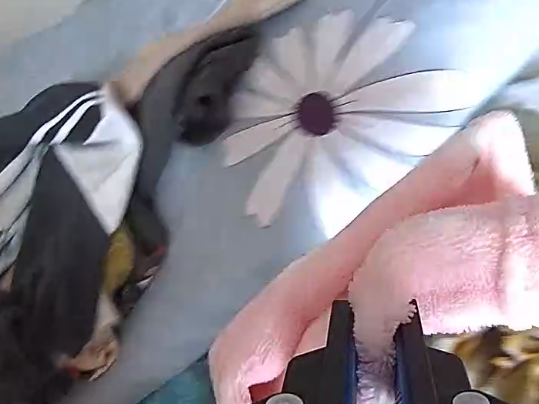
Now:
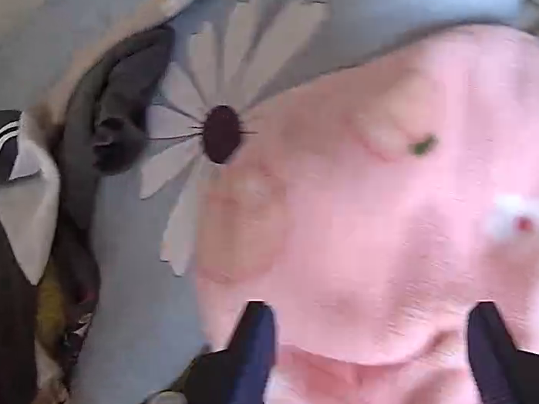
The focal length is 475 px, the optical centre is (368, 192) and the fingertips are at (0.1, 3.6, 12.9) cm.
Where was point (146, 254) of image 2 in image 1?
[226, 215]
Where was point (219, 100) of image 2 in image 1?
[312, 89]
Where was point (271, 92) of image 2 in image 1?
[363, 85]
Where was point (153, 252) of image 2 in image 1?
[234, 213]
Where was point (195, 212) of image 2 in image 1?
[286, 175]
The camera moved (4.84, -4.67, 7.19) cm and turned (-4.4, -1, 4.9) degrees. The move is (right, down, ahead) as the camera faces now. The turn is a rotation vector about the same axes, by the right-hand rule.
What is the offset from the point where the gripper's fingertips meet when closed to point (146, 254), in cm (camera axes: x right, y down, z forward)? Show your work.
Match in image 1: (226, 215)
Lens distortion: too large to triangulate
Estimated depth ≈ 30.0 cm
Right of the camera ≈ -15.3 cm
Down from the camera ≈ 4.3 cm
Offset = (right, down, depth) - fingertips = (-15.3, 4.3, 30.0) - (0.1, 3.6, 12.9) = (-15.4, 0.7, 17.1) cm
Between the fingers? no
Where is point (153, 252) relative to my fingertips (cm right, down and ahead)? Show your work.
Match in image 1: (234, 213)
Lens distortion: too large to triangulate
Estimated depth ≈ 29.5 cm
Right of the camera ≈ -14.5 cm
Down from the camera ≈ 4.1 cm
Offset = (right, down, depth) - fingertips = (-14.5, 4.1, 29.5) - (0.1, 3.6, 12.9) = (-14.6, 0.5, 16.6) cm
Between the fingers? no
